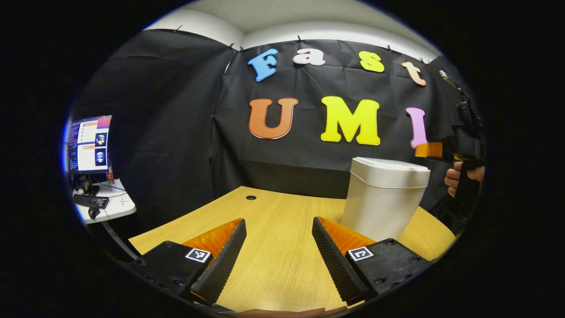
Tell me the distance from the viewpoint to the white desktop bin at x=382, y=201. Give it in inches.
I'd say 9.3 inches.
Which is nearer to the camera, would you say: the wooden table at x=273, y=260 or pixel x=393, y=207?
Pixel x=393, y=207 is closest.
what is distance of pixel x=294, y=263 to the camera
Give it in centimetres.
26.1 centimetres.
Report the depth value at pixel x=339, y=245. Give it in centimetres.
Roughly 8.8 centimetres.
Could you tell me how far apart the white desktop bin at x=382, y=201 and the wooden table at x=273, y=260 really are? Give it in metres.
Somewhere around 0.299 metres.
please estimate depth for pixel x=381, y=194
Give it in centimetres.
I'd say 23.7 centimetres.
